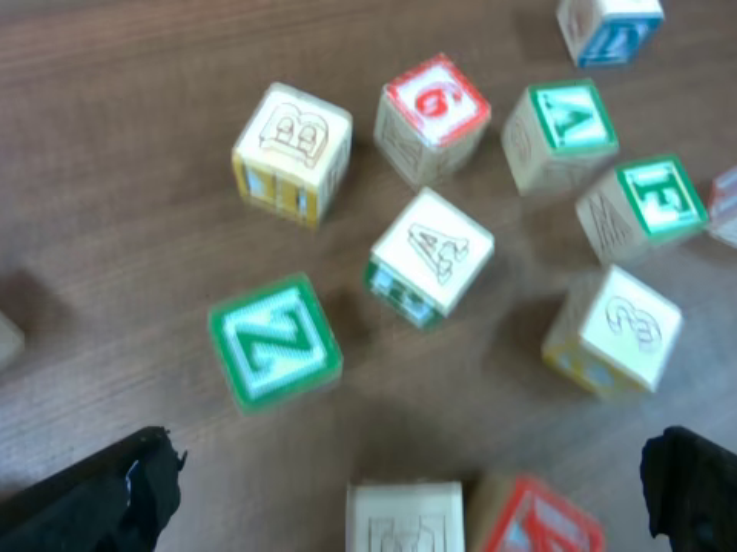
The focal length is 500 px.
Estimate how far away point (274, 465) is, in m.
0.158
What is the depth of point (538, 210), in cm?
20.6
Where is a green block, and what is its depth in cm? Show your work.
Position in the image: (275, 345)
Edge pixels: (224, 363), (326, 323)
Span in pixels = sqrt((326 - 224)^2 + (363 - 323)^2) = 110 px
True span: about 3.0 cm
Distance from the camera = focal length * true span / span in pixels = 500 * 3.0 / 110 = 13.6 cm
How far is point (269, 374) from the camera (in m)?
0.136
